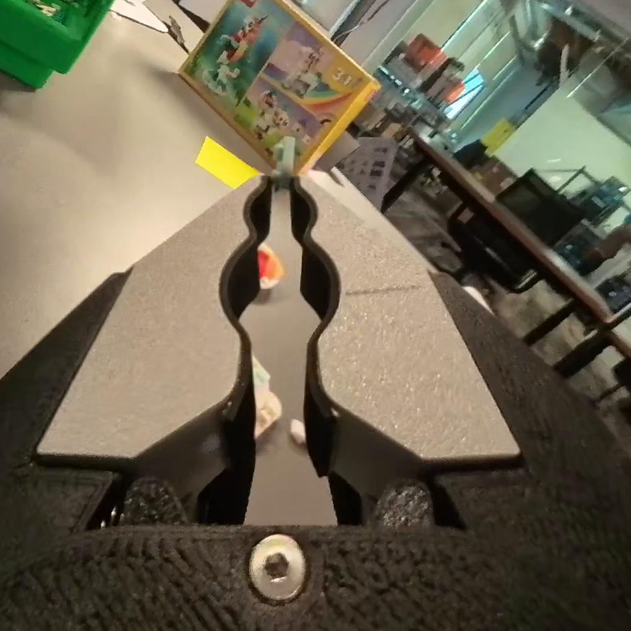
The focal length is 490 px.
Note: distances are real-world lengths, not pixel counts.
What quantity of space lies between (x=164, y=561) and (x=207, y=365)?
0.095ft

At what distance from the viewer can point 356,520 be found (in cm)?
24.8

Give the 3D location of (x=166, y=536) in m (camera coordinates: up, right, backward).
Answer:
(-0.022, -0.016, -0.057)

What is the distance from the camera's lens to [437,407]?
7.5cm

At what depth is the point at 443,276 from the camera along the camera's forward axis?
0.098m

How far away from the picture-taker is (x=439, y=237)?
4.856 m

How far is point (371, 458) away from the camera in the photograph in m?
0.073

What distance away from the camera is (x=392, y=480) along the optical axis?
0.236 ft

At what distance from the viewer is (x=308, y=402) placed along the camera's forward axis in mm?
82

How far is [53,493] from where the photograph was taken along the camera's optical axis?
6.4 cm

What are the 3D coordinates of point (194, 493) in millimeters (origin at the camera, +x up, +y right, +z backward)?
(-26, -19, -81)

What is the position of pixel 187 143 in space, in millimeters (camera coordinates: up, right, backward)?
(156, -116, -416)

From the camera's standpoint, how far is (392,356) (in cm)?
8.2
